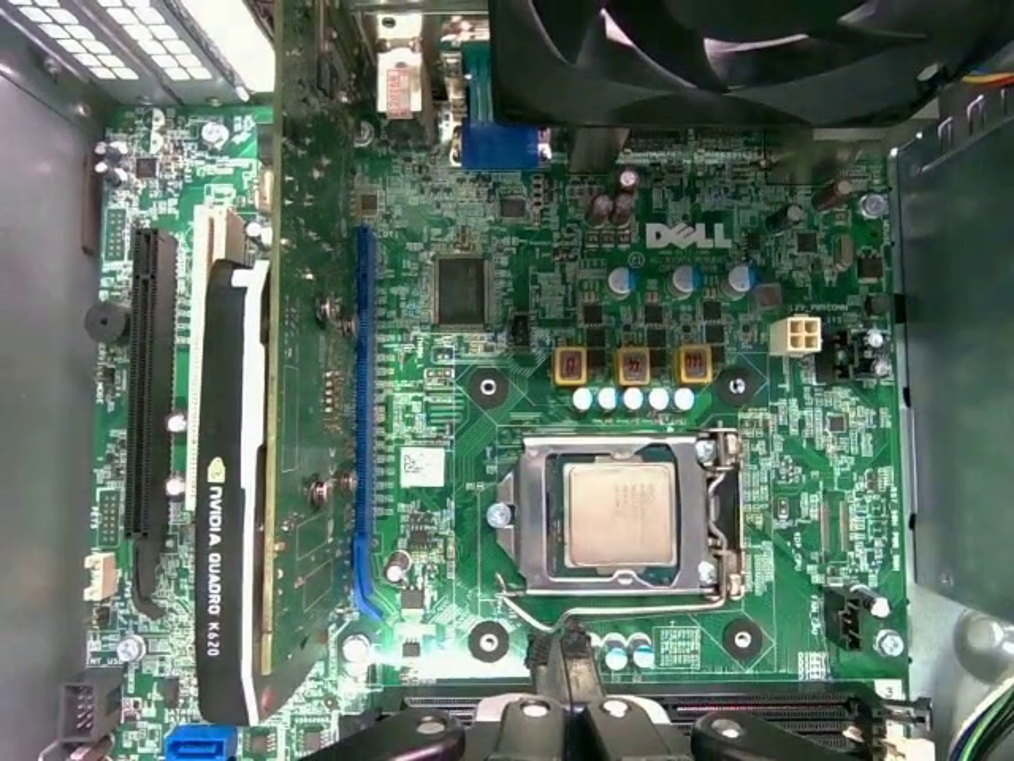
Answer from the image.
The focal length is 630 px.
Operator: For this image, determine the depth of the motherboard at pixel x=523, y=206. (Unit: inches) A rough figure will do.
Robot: Close to 8 inches.
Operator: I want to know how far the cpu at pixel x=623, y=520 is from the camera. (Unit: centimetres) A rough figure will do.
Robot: About 18 centimetres.
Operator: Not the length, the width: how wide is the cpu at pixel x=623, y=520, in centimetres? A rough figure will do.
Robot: roughly 3 centimetres
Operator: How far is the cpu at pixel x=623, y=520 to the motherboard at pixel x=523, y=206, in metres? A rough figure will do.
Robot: roughly 0.10 metres
